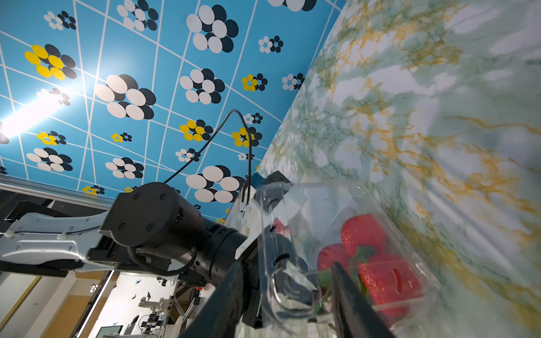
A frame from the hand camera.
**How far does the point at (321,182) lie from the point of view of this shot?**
27.8 centimetres from the camera.

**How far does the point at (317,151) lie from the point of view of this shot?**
31.8 centimetres from the camera.

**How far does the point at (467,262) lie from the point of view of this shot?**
12.2 centimetres from the camera.

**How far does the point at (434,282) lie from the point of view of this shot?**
13.3 centimetres from the camera.

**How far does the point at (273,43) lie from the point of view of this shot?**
49.7 centimetres from the camera.

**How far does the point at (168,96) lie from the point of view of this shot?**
54.8 centimetres from the camera.

